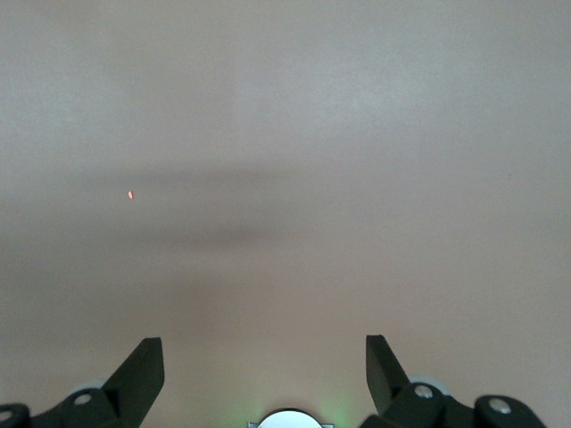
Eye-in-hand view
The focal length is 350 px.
> Need depth of the spot at pixel (x=250, y=79) from the camera. Tell me briefly.
It's roughly 559 mm from the lens.
> The spot at pixel (x=278, y=360) is further than the spot at pixel (x=229, y=123) by how much? Tell me briefly.
About 116 mm.
> i need the depth for the spot at pixel (x=113, y=345)
Tell me briefly.
Close to 697 mm.
> The spot at pixel (x=116, y=145) further away than the spot at pixel (x=335, y=351)? Write 1 for yes and 0 for no.
0
> Depth reading at the spot at pixel (x=201, y=367)? Tell me briefly.
Roughly 705 mm from the viewpoint.
> need distance the spot at pixel (x=116, y=145) to the spot at pixel (x=335, y=351)
Tell me briefly.
Roughly 562 mm.
> How far is the spot at pixel (x=201, y=367) from the spot at pixel (x=250, y=79)? Tell me briefly.
Straight line: 565 mm.
